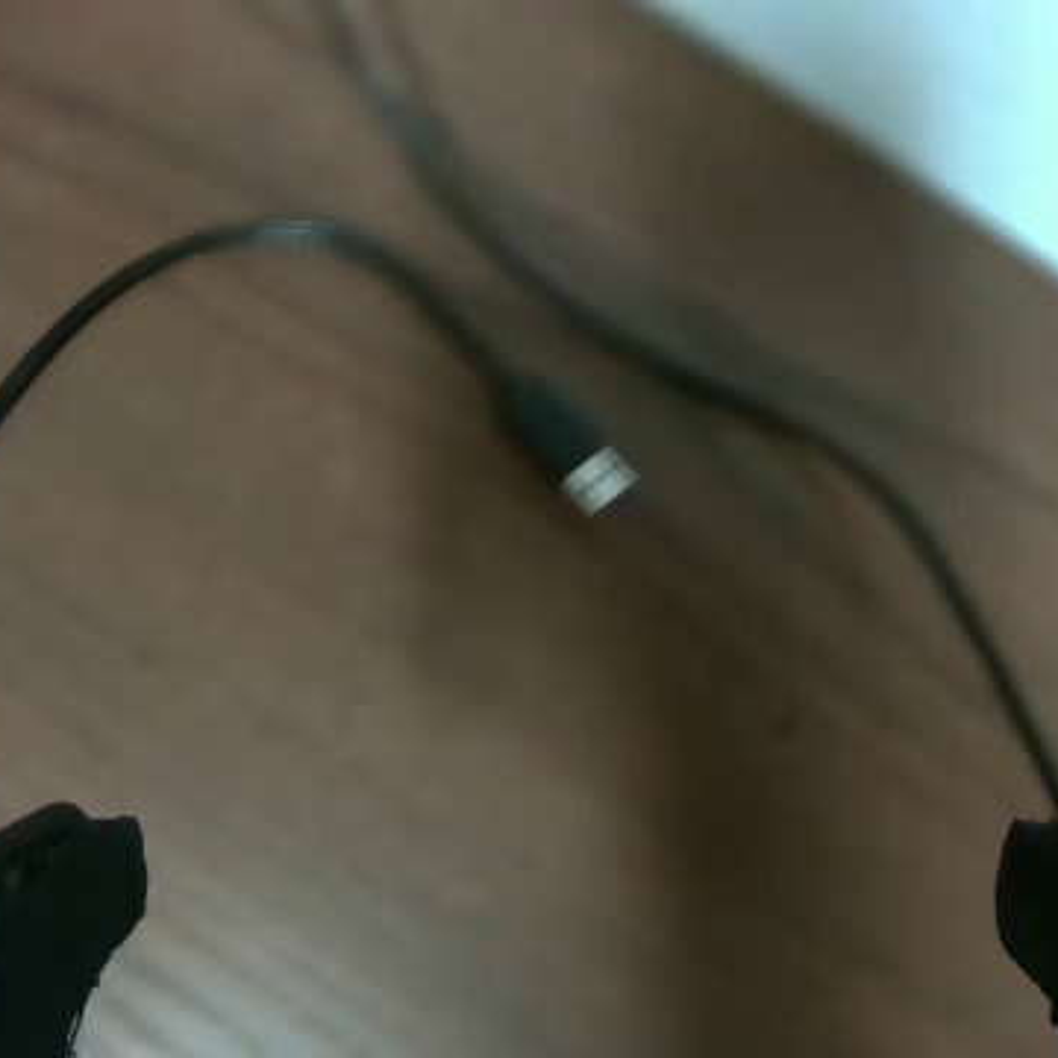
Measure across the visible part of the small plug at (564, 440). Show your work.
Actual size ~ 4.4 cm
Edges: (513, 379), (615, 501)
Size in pixels = sqrt((615 - 513)**2 + (501 - 379)**2) = 159 px
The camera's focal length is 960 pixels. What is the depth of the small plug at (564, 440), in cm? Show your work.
Distance from the camera = focal length * actual size / size in pixels = 960 * 4.4 / 159 = 26.6 cm
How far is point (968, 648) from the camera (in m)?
0.27
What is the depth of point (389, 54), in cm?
28.2
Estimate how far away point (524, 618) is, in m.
0.25
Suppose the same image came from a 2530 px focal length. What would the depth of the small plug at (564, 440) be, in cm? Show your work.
Distance from the camera = focal length * actual size / size in pixels = 2530 * 4.4 / 159 = 70.0 cm
